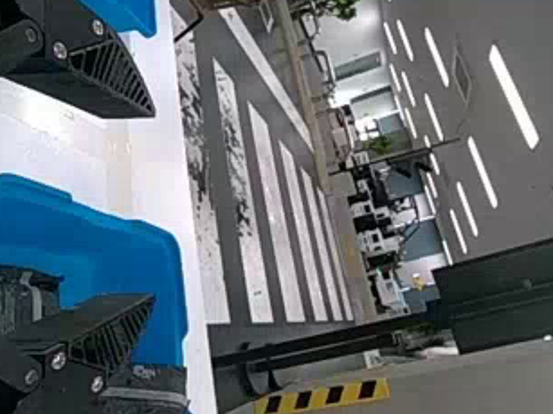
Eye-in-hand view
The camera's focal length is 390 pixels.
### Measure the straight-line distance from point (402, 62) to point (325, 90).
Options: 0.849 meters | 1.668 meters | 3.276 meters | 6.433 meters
1.668 meters

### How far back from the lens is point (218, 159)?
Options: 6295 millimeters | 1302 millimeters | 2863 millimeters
2863 millimeters

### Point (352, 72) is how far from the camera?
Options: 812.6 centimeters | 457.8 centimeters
812.6 centimeters

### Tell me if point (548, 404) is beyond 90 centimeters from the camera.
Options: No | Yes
Yes

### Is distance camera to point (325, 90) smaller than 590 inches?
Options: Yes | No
Yes

